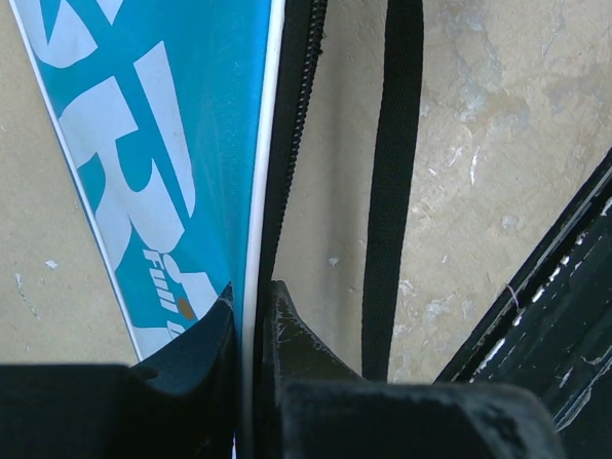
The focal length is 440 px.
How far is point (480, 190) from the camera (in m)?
0.263
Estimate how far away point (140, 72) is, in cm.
18.7
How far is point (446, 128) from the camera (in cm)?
25.8
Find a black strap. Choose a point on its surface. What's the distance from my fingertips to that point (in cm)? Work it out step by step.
Where the fingertips would meet: at (261, 291), depth ≈ 14.8 cm
Black strap: at (404, 27), depth ≈ 25.1 cm
Ahead = object depth - fingertip depth = 25.1 - 14.8 = 10.3 cm
Right of the fingertips ≈ 7.6 cm
Down from the fingertips ≈ -13.3 cm
Distance = √(ahead² + right² + down²) = √(10.3² + 7.6² + (-13.3)²) = 18.5 cm
